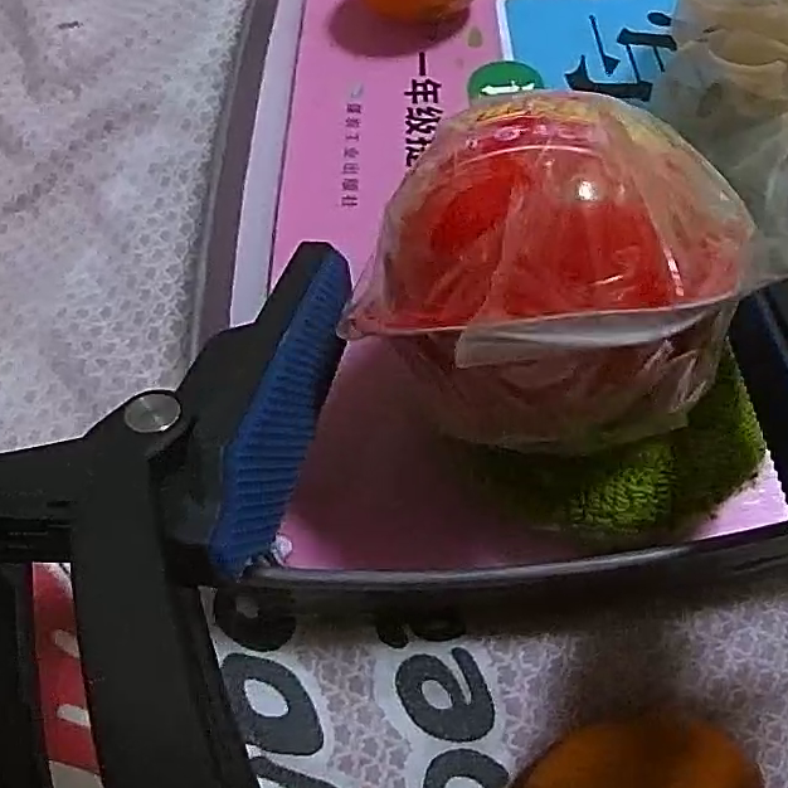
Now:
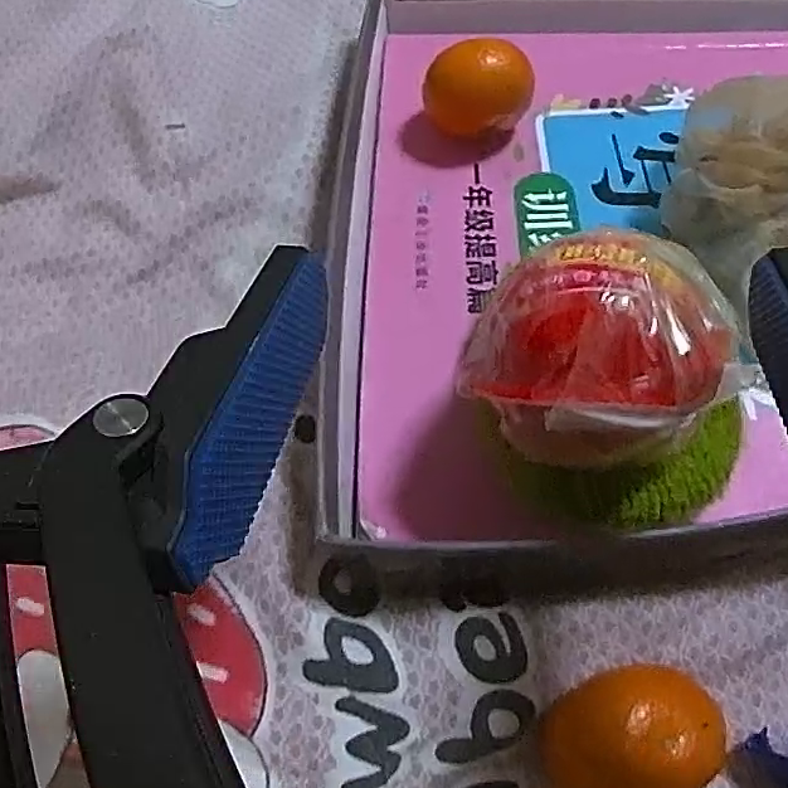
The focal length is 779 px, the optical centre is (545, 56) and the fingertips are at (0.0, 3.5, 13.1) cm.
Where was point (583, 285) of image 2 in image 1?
[508, 144]
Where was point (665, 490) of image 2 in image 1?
[672, 480]
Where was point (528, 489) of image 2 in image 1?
[486, 492]
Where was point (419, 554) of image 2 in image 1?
[345, 586]
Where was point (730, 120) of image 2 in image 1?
out of view
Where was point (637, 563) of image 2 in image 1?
[639, 583]
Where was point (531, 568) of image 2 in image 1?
[496, 596]
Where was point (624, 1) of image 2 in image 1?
out of view
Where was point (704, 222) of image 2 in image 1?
[710, 115]
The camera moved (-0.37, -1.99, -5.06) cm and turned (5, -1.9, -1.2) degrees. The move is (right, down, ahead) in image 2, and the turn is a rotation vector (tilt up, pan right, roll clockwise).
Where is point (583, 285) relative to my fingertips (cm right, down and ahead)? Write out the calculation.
Match in image 1: (508, 144)
Lens distortion: too large to triangulate
Depth by eye ≈ 14.2 cm
Right of the camera = (x - centre x) * depth / focal length = (583 - 545) * 14.2 / 779 = 0.7 cm
Down from the camera = (y - centre y) * depth / focal length = (285 - 56) * 14.2 / 779 = 4.2 cm
Offset = (right, down, depth) - fingertips = (0.7, 4.2, 14.2) - (0.0, 3.5, 13.1) = (0.7, 0.7, 1.1) cm
Between the fingers? maybe
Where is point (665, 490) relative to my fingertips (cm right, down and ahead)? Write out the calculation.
Match in image 1: (672, 480)
Lens distortion: too large to triangulate
Depth by eye ≈ 15.1 cm
Right of the camera ≈ 2.6 cm
Down from the camera ≈ 9.6 cm
Offset = (right, down, depth) - fingertips = (2.6, 9.6, 15.1) - (0.0, 3.5, 13.1) = (2.6, 6.1, 2.0) cm
Between the fingers? no
